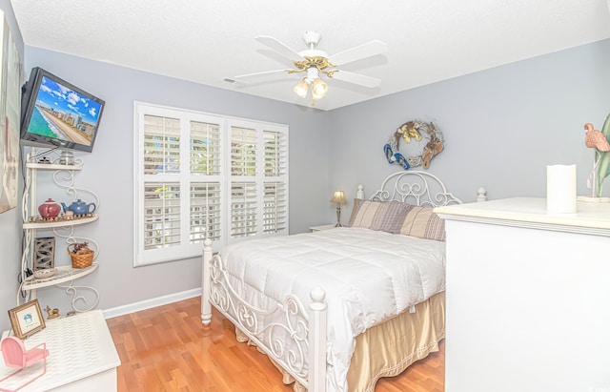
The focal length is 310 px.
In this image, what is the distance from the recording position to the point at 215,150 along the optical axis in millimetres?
3836

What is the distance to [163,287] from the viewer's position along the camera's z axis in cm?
353

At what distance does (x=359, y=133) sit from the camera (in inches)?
183

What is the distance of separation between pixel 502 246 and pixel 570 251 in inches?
7.0

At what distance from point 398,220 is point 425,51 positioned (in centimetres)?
179

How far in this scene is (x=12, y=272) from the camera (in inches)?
87.7

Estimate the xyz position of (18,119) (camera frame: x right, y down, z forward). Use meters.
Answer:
(-1.73, -0.46, 1.86)

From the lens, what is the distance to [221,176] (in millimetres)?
3881

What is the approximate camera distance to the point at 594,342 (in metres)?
0.85

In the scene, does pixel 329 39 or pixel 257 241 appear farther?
pixel 257 241

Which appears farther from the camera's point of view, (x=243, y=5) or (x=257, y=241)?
(x=257, y=241)

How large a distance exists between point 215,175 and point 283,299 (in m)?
2.24

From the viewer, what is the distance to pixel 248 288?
8.17 ft

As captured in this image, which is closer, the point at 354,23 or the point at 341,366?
the point at 341,366

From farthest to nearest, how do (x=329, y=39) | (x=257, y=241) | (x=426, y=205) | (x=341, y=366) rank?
1. (x=426, y=205)
2. (x=257, y=241)
3. (x=329, y=39)
4. (x=341, y=366)

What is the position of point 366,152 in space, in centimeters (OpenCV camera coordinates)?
(91, -65, 456)

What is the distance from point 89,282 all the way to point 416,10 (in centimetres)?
374

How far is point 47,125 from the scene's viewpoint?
2.45 meters

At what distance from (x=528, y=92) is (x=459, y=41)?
1001 mm

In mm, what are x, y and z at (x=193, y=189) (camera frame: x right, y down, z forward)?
(-1327, -79, 3654)

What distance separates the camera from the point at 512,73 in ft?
10.2

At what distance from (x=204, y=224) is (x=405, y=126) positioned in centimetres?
282

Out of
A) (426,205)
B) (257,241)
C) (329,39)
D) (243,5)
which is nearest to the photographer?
(243,5)
